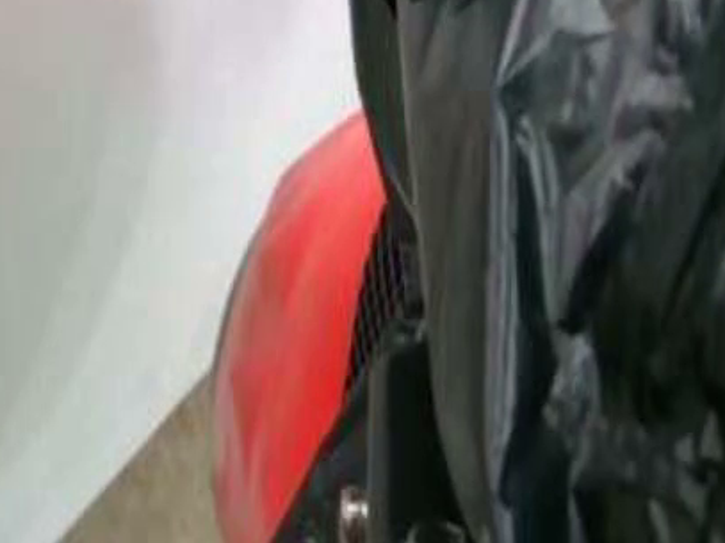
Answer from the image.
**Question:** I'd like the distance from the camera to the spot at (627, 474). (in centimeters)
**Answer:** 7.2 centimeters

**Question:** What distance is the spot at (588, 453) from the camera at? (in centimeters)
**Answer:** 7.5 centimeters

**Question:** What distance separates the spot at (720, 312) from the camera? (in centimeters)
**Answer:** 6.7 centimeters

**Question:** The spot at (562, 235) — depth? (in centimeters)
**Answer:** 7.7 centimeters

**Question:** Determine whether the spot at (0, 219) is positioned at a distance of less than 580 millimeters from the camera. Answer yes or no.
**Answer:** yes

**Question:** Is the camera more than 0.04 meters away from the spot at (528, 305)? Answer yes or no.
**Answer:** yes

